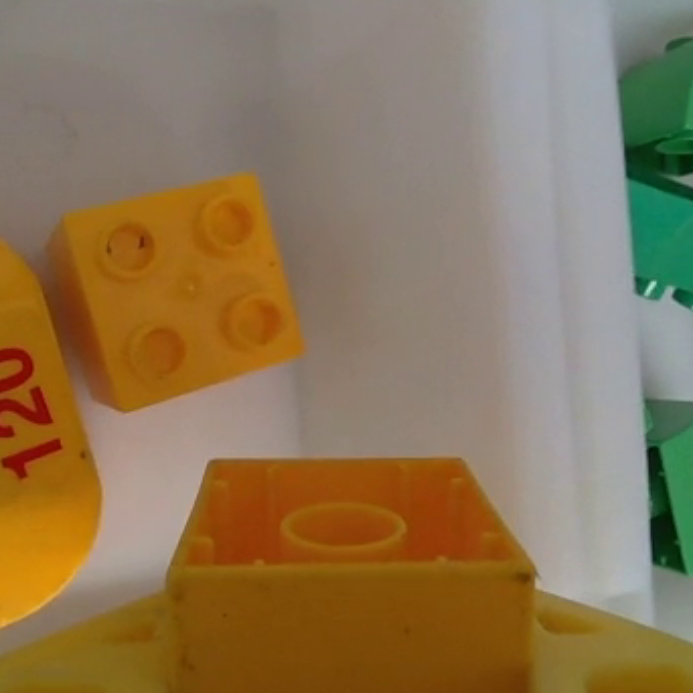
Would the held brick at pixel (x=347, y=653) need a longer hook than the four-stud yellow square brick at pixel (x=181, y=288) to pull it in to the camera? no
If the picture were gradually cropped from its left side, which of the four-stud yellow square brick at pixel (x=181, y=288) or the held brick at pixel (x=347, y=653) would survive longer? the held brick
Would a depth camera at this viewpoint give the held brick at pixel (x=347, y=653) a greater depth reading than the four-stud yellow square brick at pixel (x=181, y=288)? no
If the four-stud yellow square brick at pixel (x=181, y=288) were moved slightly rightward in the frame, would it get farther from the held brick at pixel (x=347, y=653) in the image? no
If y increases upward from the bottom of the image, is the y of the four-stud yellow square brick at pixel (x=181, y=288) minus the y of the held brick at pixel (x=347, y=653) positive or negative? positive
